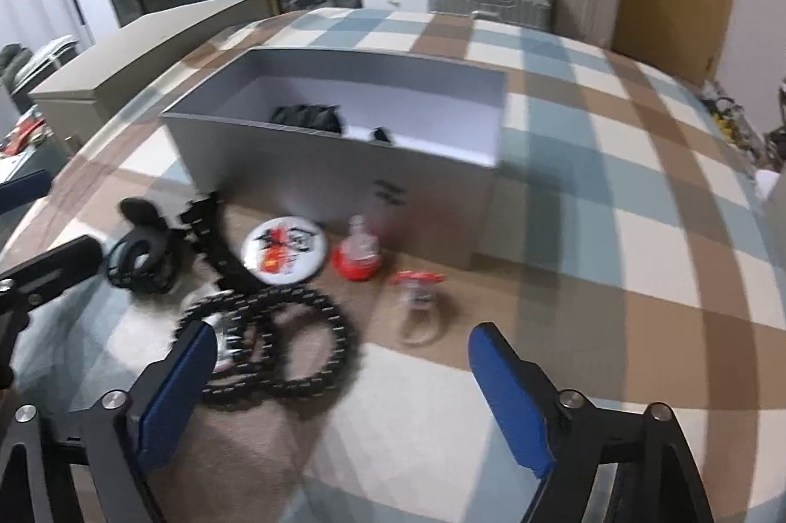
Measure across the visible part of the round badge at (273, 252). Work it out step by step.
Actual size ≈ 4.5 cm
Edges: (242, 259), (326, 242)
Size in pixels = √((326 − 242)² + (259 − 242)²) = 86 px
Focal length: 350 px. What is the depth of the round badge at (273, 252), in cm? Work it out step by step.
Distance from the camera = focal length × actual size / size in pixels = 350 × 4.5 / 86 = 18.3 cm
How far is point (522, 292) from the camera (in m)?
0.154
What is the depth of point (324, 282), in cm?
17.1
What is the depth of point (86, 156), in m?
0.288
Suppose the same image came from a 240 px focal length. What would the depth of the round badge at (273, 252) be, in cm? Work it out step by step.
Distance from the camera = focal length × actual size / size in pixels = 240 × 4.5 / 86 = 12.6 cm
